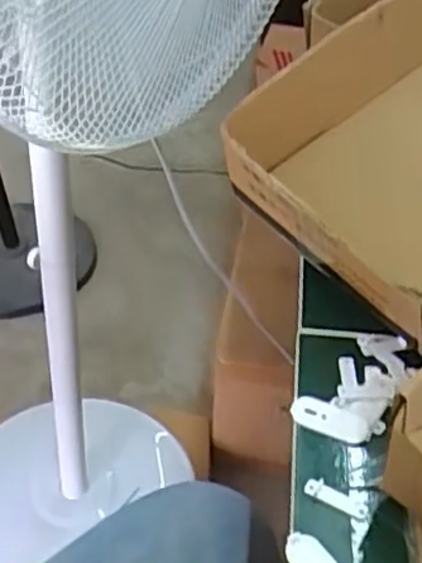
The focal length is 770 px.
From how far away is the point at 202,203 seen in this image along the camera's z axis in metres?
1.679

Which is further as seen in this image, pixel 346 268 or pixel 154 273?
pixel 154 273

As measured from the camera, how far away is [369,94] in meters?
0.663

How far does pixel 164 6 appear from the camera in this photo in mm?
591

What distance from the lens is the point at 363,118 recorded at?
657 mm

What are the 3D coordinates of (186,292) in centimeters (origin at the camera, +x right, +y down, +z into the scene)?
(-5.4, 2.4, 165.9)

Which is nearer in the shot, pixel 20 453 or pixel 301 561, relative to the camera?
pixel 301 561

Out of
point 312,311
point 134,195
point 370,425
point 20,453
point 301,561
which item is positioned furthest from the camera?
point 134,195

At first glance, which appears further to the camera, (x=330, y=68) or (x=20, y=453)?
(x=20, y=453)

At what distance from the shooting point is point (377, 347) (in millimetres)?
539

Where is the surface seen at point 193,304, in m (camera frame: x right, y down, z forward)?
(-0.037, 0.048, 1.629)

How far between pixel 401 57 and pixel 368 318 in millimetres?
254

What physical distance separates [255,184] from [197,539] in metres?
0.266

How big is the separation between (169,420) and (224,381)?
0.189 metres

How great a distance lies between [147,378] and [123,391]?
6.7 cm

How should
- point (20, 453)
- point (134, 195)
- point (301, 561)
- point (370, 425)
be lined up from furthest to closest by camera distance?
point (134, 195), point (20, 453), point (370, 425), point (301, 561)

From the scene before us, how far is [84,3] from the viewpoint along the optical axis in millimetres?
653

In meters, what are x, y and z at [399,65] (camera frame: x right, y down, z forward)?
(0.164, -0.188, 0.670)

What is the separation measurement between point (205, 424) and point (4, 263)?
57.8 cm

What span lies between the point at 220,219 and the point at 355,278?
3.907 feet

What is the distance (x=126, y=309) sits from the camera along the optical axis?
1.672 m

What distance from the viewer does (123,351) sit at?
1.594 metres

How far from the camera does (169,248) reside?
1.739 meters
